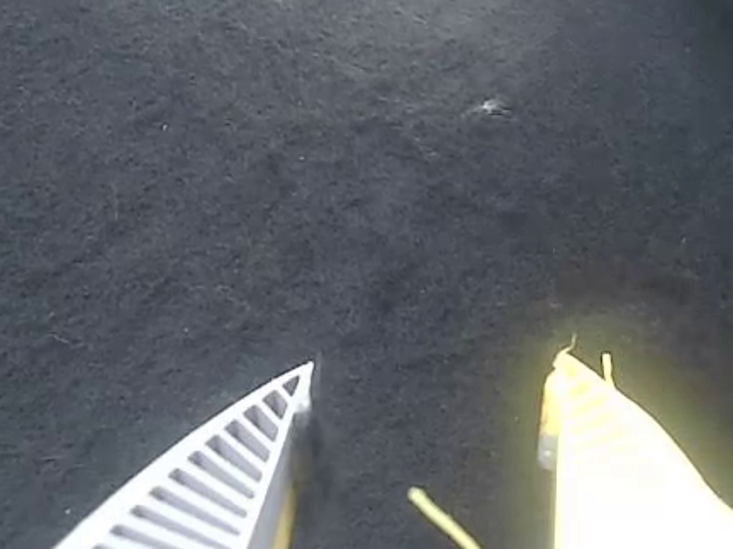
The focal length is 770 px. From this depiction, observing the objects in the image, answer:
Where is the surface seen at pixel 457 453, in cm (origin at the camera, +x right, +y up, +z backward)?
(2.4, -4.7, -20.6)

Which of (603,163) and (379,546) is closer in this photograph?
(379,546)

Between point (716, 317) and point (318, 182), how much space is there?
135 mm

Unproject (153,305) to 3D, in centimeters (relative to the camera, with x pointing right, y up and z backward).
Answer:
(-5.9, -0.9, -21.7)

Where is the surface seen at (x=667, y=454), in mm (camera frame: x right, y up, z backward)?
(41, -25, -106)

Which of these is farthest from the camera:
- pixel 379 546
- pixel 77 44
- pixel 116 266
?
pixel 77 44

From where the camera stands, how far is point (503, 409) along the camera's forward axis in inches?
8.45

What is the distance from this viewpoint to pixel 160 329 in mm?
213

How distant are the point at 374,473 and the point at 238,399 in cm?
4.1

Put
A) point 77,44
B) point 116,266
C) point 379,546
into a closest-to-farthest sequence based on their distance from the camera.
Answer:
point 379,546 < point 116,266 < point 77,44

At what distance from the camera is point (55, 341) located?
0.681 ft

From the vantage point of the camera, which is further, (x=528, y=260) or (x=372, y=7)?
(x=372, y=7)

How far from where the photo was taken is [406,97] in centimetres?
27.7

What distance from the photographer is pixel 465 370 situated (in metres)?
0.220

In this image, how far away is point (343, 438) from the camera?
0.204 meters

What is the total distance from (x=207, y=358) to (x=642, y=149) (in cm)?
17.5

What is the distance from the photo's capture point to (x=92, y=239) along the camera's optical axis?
22.6cm

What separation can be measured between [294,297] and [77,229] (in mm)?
66

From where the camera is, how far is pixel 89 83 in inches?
10.18

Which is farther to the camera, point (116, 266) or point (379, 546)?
point (116, 266)

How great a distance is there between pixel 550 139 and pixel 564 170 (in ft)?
0.047

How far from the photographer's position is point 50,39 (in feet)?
0.876

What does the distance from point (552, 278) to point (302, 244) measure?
0.079m
